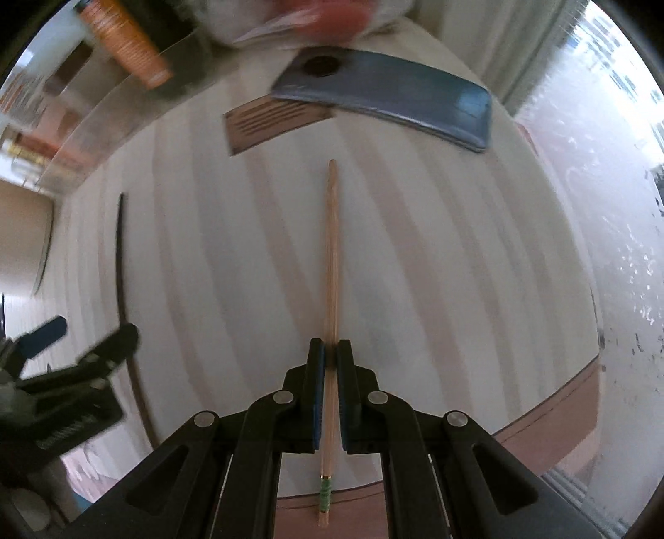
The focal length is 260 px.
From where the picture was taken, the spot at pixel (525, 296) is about 12.6 centimeters away.
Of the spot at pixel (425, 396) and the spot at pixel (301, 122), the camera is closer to the spot at pixel (425, 396).
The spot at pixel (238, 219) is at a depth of 14.6 centimeters.
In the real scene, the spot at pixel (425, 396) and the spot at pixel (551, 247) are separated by 13.3 centimeters, point to point.
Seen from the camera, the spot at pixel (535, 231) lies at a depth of 12.9 centimeters.
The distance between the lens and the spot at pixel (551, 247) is 12.7 centimeters.
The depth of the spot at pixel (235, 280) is 14.2 centimeters.
